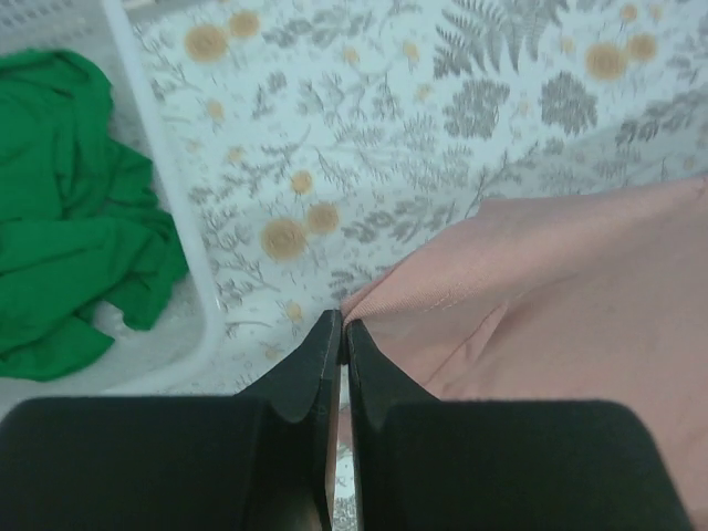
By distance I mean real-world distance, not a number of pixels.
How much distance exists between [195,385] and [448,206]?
0.280 meters

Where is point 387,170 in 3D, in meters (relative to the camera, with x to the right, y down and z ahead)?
(0.039, -0.091, 0.403)

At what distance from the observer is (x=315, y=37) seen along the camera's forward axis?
41.2 cm

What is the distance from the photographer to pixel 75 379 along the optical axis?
367 millimetres

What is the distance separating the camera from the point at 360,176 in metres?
0.402

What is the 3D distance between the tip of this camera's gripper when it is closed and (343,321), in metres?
0.015

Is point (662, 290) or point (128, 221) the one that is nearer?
point (662, 290)

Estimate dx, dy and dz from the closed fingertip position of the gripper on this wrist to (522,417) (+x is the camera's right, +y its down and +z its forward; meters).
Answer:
(0.015, -0.007, -0.117)

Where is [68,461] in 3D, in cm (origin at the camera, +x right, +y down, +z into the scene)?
(-2.0, 1.4, 3.1)

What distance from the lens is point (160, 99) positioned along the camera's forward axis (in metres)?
0.402

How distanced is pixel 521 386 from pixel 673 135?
0.318 meters

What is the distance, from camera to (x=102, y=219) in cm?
35.0

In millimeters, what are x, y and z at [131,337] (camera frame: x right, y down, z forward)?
(-186, 59, 375)

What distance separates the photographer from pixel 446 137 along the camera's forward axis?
408 millimetres

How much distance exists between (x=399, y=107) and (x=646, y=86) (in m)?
0.245

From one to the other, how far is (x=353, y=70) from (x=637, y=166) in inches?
11.34

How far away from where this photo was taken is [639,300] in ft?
0.930

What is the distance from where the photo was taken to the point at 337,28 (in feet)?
1.356

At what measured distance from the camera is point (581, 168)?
410 mm

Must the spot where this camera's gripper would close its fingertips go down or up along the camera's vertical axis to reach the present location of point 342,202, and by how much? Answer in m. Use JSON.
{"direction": "up", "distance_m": 0.079}

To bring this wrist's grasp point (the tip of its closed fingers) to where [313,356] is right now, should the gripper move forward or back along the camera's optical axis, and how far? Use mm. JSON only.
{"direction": "back", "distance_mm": 48}

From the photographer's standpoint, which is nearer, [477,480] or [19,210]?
[477,480]

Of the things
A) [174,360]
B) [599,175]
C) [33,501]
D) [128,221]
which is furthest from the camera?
[599,175]

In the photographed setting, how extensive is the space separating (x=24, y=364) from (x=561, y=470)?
1.355ft

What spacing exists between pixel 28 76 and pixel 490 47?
416 millimetres

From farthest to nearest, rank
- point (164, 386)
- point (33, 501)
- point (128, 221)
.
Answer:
point (128, 221) → point (164, 386) → point (33, 501)

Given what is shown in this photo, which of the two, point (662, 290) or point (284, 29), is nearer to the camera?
point (662, 290)
